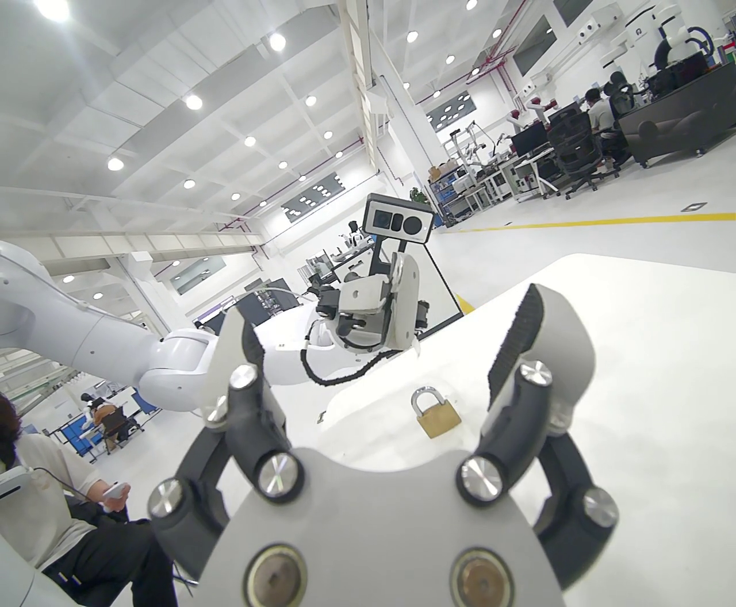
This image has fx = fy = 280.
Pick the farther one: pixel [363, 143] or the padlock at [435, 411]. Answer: Pixel [363, 143]
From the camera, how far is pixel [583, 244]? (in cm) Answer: About 210.9 cm
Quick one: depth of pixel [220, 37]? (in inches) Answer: About 104.8 in
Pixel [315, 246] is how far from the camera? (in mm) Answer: About 5794 mm
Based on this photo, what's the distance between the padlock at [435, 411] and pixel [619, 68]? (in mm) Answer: About 4496 mm
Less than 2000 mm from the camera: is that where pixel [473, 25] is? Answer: No
